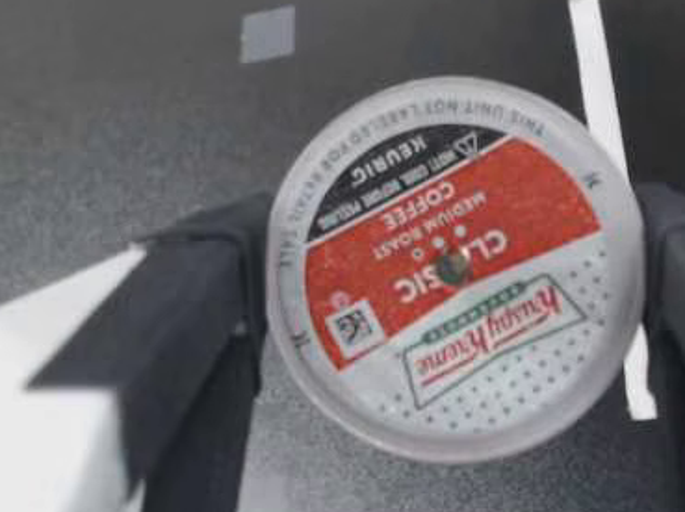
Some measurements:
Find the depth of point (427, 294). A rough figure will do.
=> 12 cm
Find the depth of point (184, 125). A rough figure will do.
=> 40 cm
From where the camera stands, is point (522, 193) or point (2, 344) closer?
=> point (2, 344)
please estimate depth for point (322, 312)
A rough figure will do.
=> 12 cm
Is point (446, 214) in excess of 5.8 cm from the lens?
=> yes
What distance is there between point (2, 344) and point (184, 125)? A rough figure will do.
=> 32 cm
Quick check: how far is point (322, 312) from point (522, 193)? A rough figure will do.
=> 2 cm
